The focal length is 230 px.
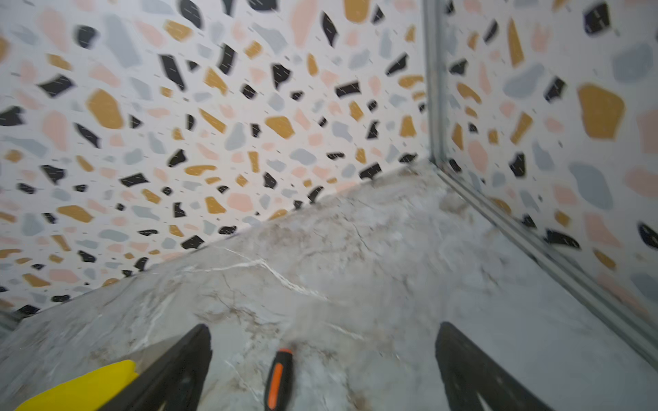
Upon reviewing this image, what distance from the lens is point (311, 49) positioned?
17.13 inches

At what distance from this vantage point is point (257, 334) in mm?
360

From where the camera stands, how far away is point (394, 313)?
0.317 metres

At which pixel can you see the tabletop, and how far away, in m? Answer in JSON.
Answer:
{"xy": [355, 249], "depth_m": 0.422}

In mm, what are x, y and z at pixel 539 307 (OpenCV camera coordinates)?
(252, 114, 269)

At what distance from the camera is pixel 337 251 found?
1.418 feet

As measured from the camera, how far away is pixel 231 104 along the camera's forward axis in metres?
0.459

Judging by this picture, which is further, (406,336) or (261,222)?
(261,222)

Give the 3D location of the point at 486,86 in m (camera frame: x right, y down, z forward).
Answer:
(0.273, -0.183, 0.385)

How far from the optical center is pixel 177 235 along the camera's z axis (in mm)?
588

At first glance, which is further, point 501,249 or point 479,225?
point 479,225

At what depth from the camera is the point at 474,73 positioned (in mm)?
399

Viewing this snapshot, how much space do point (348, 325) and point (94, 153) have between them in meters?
0.565

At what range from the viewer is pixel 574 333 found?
243 mm

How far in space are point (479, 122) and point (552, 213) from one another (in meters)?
0.183

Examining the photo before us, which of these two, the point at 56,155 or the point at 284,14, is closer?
the point at 284,14

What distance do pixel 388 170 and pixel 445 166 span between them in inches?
5.43

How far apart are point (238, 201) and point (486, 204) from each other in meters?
0.547
